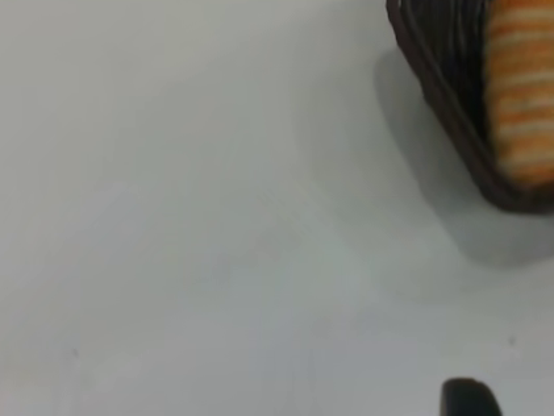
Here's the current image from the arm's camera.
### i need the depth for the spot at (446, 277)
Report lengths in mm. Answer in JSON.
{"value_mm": 549}

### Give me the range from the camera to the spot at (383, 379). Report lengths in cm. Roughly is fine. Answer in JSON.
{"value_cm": 53}

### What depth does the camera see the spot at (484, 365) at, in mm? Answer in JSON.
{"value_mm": 522}

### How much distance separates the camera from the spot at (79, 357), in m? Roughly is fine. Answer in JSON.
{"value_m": 0.55}

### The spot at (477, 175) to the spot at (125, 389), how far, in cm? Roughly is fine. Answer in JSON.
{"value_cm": 27}

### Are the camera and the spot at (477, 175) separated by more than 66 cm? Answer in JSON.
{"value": false}

